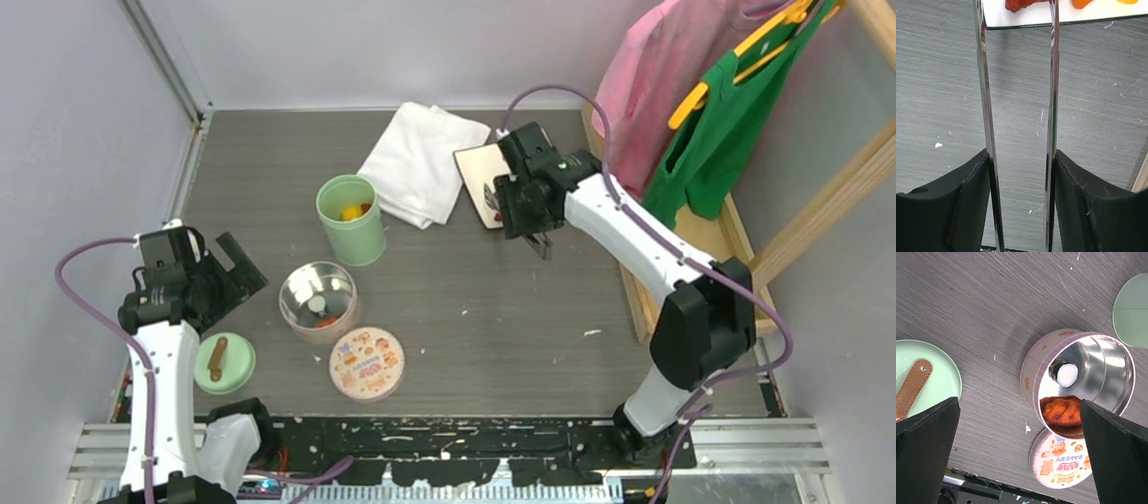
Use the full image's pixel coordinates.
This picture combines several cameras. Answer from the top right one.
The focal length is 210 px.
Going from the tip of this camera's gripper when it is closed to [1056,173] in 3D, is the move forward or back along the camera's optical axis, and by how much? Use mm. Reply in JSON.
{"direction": "back", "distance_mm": 28}

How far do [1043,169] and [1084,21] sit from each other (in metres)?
0.21

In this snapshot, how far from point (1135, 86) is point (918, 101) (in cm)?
28.8

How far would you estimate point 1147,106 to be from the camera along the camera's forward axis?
0.924 ft

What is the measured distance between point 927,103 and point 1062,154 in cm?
21.5

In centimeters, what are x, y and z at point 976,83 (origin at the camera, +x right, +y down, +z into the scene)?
(-5.8, -5.4, 26.6)

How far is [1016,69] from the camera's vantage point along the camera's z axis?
0.26 m

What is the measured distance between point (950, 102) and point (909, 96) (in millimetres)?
53

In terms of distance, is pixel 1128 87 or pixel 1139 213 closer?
pixel 1139 213

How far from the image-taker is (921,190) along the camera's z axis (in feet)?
0.24

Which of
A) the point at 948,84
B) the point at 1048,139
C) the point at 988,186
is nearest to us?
the point at 988,186

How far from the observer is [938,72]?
260mm

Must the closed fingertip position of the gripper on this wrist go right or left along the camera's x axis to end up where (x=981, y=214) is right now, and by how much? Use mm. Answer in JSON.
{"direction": "left", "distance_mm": 22}

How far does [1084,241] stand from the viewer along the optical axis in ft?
0.24

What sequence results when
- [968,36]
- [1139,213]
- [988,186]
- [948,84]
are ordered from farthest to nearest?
1. [948,84]
2. [968,36]
3. [988,186]
4. [1139,213]

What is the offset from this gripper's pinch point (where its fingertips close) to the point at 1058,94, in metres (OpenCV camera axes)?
(0.049, -0.062, 0.124)

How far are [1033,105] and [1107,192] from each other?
8.50 inches

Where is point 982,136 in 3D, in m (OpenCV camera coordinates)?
(-0.055, 0.015, 0.294)

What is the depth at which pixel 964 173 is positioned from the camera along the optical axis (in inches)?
3.79

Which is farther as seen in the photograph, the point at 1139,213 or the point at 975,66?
the point at 975,66

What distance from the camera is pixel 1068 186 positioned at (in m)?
0.09

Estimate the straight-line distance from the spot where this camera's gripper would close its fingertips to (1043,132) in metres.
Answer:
0.15

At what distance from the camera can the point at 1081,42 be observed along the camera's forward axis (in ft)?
0.82

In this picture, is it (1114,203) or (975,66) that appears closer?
(1114,203)

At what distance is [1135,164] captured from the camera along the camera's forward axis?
31.6cm

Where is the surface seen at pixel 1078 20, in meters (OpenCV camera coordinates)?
(0.063, -0.116, 0.226)
